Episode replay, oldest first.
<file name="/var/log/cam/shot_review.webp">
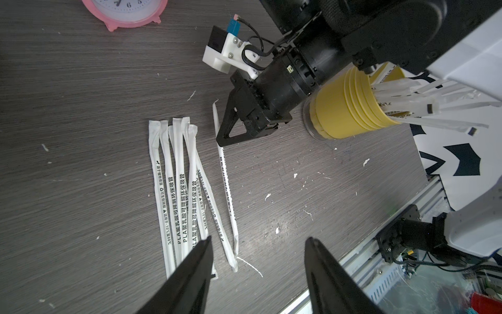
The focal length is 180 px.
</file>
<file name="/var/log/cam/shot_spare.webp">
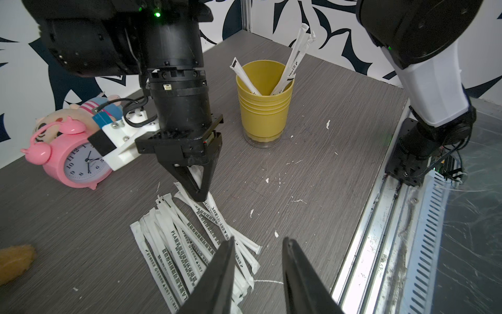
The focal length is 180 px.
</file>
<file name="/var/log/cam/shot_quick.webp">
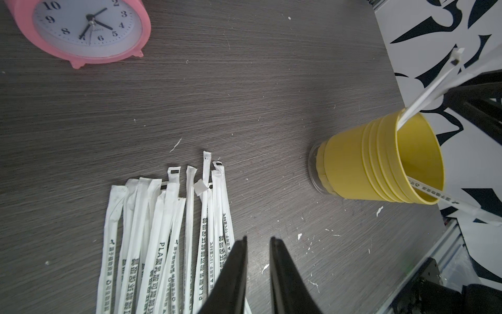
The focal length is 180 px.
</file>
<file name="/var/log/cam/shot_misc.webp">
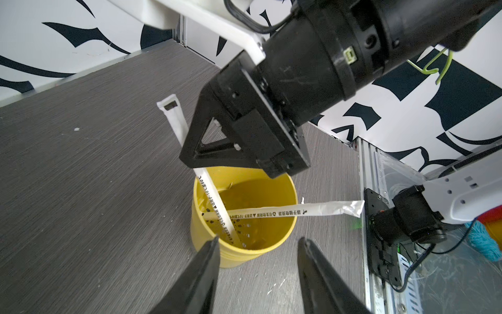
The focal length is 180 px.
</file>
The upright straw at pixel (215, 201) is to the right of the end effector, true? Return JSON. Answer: {"answer": false}
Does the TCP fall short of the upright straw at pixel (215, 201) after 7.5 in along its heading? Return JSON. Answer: {"answer": false}
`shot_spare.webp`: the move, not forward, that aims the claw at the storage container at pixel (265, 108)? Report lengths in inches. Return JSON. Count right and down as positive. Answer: {"right_in": 0.8, "down_in": -0.1}
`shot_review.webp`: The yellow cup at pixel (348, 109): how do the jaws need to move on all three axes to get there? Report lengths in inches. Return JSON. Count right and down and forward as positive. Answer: {"right_in": 6.0, "down_in": -0.6, "forward_in": 8.9}
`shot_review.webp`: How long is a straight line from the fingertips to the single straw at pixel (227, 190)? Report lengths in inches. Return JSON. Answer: {"answer_in": 8.0}
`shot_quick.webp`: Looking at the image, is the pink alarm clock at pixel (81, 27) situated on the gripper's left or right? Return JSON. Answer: {"answer": "left"}
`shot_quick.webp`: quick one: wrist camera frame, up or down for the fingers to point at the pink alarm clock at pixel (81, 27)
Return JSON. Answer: {"answer": "up"}
